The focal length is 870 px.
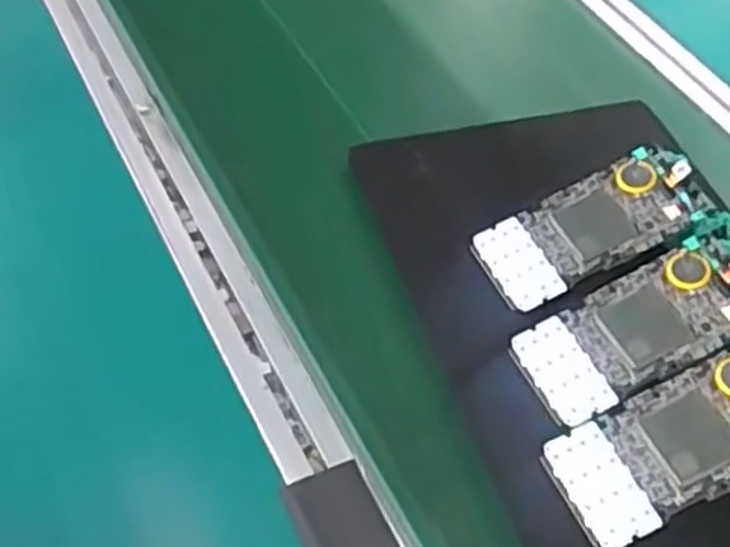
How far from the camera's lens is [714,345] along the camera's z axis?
499 millimetres

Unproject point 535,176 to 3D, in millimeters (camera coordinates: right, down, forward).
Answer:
(116, -66, 595)

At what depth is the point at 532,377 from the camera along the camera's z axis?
1.685 ft

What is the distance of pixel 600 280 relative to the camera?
54.0 cm

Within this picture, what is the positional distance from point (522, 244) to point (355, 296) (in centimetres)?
11.6

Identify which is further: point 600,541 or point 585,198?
point 585,198

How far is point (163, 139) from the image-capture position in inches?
25.08

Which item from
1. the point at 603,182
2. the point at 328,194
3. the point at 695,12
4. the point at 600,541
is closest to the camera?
the point at 600,541

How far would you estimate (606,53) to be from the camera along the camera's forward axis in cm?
76.3

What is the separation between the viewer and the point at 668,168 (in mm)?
571

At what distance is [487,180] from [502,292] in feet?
0.29

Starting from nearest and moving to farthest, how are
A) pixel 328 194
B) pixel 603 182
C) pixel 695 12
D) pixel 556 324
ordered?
pixel 556 324 < pixel 603 182 < pixel 328 194 < pixel 695 12

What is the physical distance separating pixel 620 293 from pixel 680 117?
0.839 ft

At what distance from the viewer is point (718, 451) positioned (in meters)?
0.46

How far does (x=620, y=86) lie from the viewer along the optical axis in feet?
2.42

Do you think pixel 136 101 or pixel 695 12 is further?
pixel 695 12

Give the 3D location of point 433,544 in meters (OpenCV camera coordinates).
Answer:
(0.035, 0.141, 0.453)

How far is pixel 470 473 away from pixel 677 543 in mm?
112

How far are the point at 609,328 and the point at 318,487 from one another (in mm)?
195

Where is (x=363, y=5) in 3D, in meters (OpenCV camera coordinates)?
(-0.001, -0.257, 0.836)

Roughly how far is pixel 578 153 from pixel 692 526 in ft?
0.86

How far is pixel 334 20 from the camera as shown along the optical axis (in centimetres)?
83.6

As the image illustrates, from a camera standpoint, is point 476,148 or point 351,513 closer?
point 351,513
